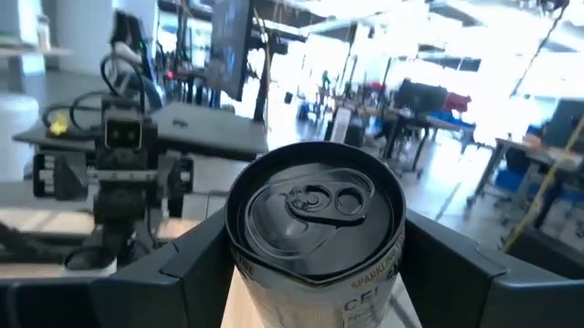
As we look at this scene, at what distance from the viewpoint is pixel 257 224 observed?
0.089 meters

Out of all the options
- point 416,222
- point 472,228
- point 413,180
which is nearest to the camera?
point 416,222

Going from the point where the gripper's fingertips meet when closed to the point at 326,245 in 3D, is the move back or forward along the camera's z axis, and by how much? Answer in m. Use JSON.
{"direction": "back", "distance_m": 0.026}

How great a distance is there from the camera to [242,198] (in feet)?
0.315

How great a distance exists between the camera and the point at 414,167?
482.3 cm

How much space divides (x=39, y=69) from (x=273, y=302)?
6449 millimetres

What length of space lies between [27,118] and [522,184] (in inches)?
195.59

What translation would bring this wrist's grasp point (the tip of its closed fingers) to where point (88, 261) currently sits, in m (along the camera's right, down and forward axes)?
(-0.260, 0.101, 0.253)

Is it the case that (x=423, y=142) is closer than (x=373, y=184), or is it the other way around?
(x=373, y=184)

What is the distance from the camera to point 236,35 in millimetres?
942

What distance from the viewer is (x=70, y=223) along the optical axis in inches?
25.74

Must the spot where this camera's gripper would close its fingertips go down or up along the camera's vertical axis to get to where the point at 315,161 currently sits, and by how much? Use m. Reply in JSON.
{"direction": "up", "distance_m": 0.020}

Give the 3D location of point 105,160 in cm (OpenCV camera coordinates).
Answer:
(-23.8, -0.6, 37.9)

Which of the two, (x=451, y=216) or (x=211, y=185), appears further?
(x=451, y=216)

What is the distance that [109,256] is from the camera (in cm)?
37.8

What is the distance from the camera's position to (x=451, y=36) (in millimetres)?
4860

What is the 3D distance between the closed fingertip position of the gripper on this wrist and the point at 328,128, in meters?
4.082

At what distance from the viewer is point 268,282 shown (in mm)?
79

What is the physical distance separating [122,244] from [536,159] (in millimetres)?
3905

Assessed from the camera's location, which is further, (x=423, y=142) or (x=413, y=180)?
(x=423, y=142)

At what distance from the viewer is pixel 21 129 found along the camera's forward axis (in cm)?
221.2

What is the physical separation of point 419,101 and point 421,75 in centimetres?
89.1

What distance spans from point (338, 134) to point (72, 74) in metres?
4.763

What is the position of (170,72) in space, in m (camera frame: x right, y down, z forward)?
(-1.452, -1.131, 3.579)

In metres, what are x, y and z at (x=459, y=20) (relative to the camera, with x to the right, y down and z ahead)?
(2.691, -2.300, 4.643)

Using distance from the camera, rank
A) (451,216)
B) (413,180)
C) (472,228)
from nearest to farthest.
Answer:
(472,228)
(451,216)
(413,180)

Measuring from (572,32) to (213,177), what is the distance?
534.9cm
